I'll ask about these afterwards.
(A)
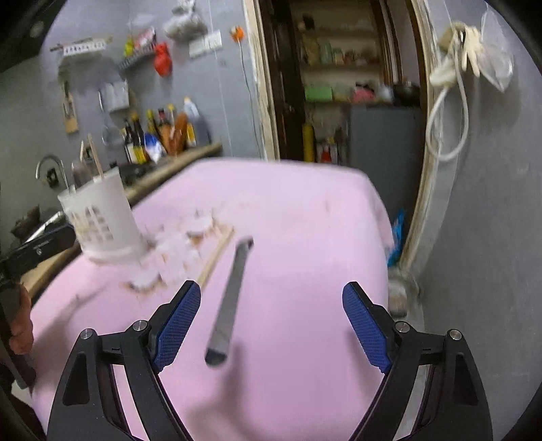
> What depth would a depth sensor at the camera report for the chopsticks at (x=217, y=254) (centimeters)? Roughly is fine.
25
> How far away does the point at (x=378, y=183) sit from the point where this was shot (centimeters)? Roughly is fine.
112
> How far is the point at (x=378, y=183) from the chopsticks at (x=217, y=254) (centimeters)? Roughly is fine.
117
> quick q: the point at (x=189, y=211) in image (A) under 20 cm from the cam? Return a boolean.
false
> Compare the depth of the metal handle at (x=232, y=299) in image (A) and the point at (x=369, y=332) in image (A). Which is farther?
metal handle at (x=232, y=299) in image (A)
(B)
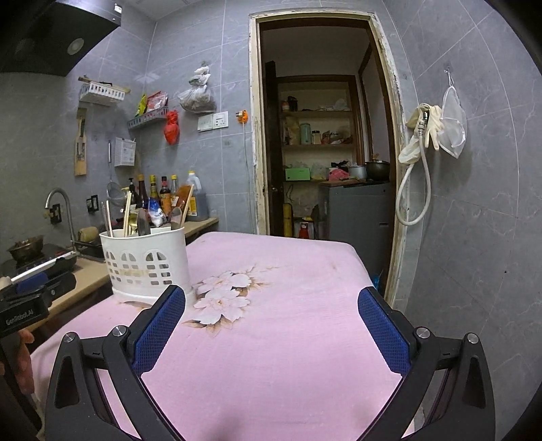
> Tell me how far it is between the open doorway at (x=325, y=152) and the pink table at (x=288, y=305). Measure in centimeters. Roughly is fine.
211
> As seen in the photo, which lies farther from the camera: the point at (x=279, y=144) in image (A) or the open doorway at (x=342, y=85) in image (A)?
open doorway at (x=342, y=85) in image (A)
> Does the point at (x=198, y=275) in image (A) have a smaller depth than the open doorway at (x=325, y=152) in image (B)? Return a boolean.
true
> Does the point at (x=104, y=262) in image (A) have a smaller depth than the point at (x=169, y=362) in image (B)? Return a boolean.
false
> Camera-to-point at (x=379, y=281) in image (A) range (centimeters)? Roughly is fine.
18
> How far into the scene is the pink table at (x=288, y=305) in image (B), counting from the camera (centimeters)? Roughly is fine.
31
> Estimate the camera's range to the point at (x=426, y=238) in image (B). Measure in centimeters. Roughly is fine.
79
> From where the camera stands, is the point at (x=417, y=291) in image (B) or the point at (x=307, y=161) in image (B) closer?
point at (x=417, y=291) in image (B)
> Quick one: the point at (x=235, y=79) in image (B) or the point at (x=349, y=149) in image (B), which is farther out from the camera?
point at (x=349, y=149) in image (B)
